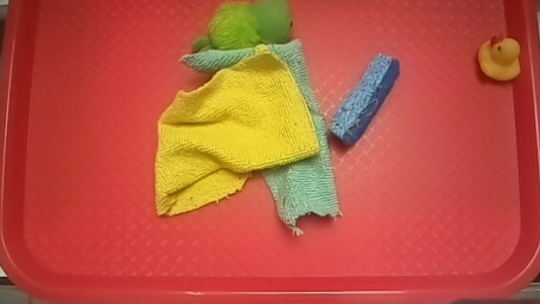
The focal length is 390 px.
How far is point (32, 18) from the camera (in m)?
0.294
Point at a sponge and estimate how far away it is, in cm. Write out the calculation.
Position in the image: (364, 99)
Opposite edges: (339, 139), (391, 57)
Size in the image = sqrt((391 - 339)^2 + (139 - 57)^2) = 97 px
Actual size ≈ 6.9 cm
Distance = focal length * actual size / size in the image = 390 * 6.9 / 97 = 27.7 cm
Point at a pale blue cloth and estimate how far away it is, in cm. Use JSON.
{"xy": [306, 165], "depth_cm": 27.5}
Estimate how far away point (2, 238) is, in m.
0.270
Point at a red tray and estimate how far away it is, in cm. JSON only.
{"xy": [270, 271], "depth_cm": 27.9}
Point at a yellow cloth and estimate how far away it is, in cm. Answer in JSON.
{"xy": [231, 128], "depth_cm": 27.8}
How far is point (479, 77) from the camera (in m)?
0.291
